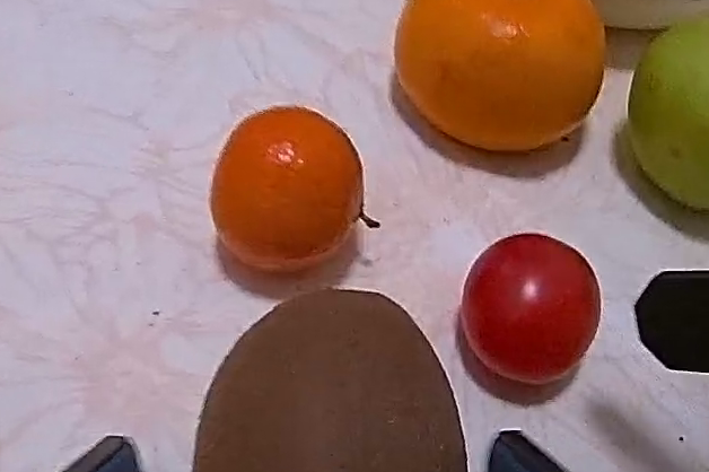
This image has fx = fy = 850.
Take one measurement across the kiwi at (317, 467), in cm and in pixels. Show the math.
Actual size ≈ 4.6 cm
Edge pixels: (192, 467), (466, 467)
Size in pixels = 466 - 192 = 274 px
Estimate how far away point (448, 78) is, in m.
0.21
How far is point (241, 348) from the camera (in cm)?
14.9
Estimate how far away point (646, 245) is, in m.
0.22
